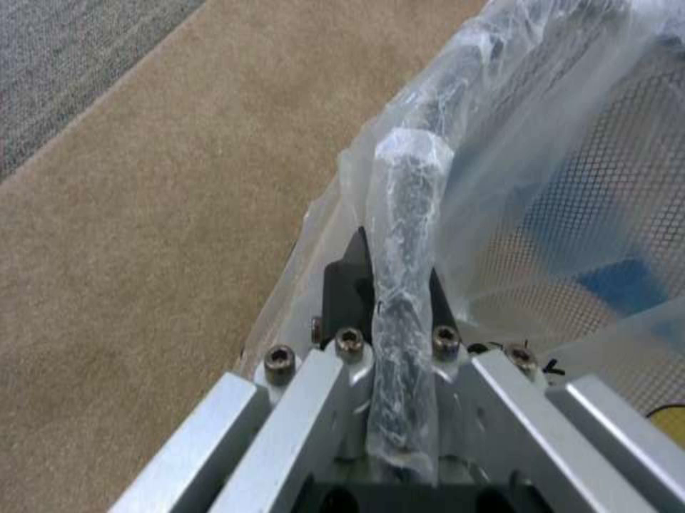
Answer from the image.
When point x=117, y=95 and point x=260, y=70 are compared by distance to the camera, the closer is point x=117, y=95.
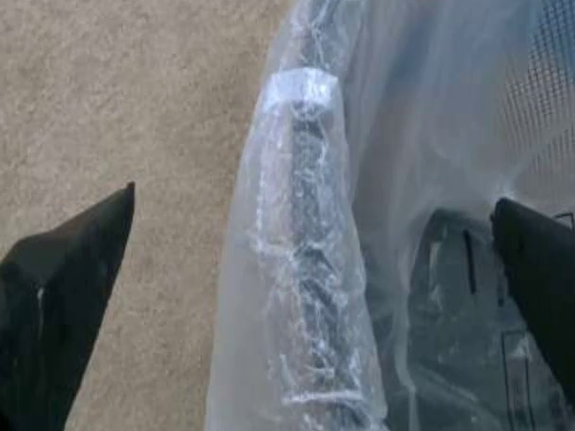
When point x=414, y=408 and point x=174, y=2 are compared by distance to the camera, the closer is point x=414, y=408.
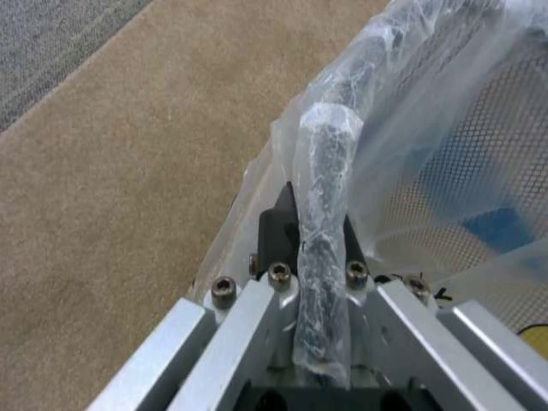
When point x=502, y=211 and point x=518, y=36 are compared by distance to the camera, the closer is point x=518, y=36.
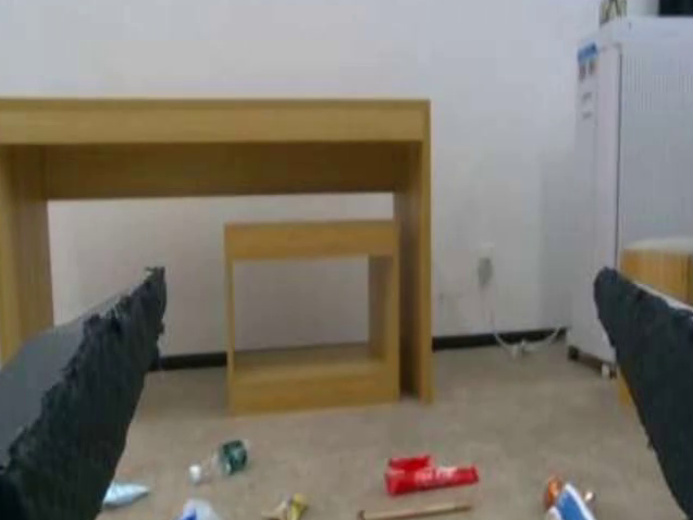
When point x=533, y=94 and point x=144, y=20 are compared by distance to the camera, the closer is point x=144, y=20.
